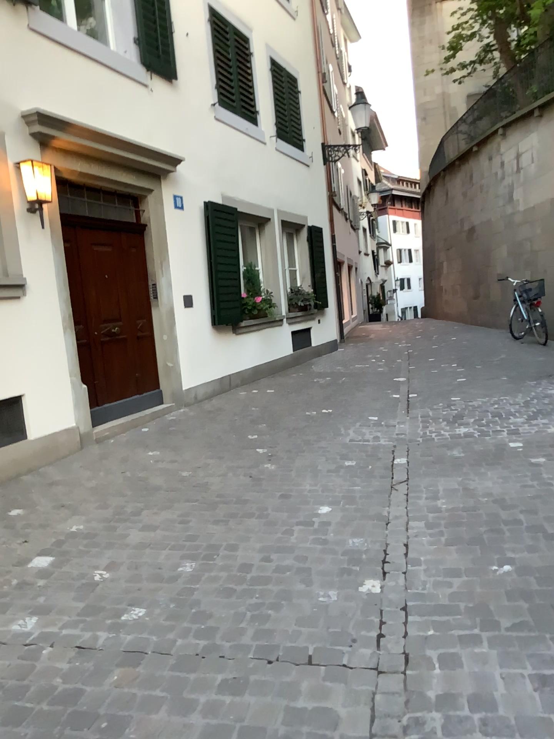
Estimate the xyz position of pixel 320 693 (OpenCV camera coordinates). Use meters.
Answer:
(0.15, 1.09, 2.02)

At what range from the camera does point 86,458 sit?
4.91 m

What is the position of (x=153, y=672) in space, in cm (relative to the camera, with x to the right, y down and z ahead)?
(-43, 110, 216)

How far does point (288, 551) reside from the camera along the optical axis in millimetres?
3084

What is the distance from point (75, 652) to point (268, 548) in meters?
1.10

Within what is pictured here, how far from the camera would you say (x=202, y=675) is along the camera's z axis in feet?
6.98

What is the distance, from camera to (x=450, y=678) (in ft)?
6.64

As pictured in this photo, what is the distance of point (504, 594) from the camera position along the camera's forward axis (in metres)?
2.48

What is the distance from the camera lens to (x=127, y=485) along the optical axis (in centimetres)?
421

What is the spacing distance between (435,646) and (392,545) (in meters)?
0.87

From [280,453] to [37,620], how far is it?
251cm

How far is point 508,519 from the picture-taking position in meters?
3.19

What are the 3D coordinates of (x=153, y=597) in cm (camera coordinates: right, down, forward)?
(-54, 104, 269)

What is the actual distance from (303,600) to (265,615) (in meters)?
0.19

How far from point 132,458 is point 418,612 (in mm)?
2938

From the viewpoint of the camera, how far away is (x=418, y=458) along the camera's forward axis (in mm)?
4410

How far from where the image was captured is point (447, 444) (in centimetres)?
466
